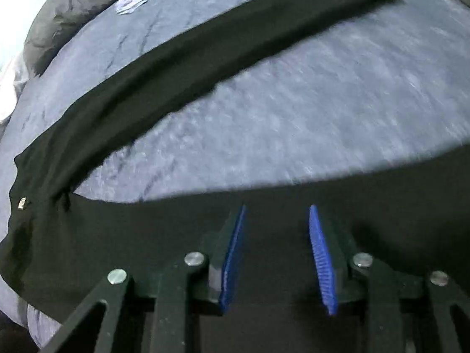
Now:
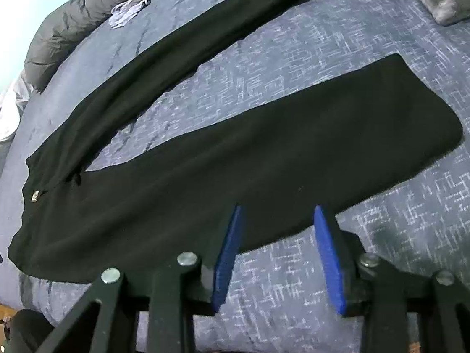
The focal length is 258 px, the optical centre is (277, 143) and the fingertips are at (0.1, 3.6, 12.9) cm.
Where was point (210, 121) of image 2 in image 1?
[234, 176]
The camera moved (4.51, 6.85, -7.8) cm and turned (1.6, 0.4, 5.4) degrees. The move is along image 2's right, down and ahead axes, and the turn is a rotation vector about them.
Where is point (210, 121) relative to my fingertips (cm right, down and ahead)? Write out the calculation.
Match in image 1: (234, 176)
Lens distortion: small
Corrected for the turn = (234, 176) rotated by (-1.6, -0.4, -5.4) degrees = (236, 187)
Parallax in y = 187 − 121 = 66 px
Pixels from centre = 187 − 143 = 44 px
Depth = (focal length × move down − pixels from centre × move ahead) ÷ parallax = (258 × 6.85 − 44 × (-7.8)) ÷ 66 = (1767.3 − (-343.2)) ÷ 66 = 2110.5 ÷ 66 = 32.0 cm
Right of the camera ≈ -8.6 cm
Down from the camera ≈ -2.9 cm
Offset = (right, down, depth) − fingertips = (-8.6, -2.9, 32.0) − (0.1, 3.6, 12.9) = (-8.7, -6.5, 19.1) cm
Between the fingers? no
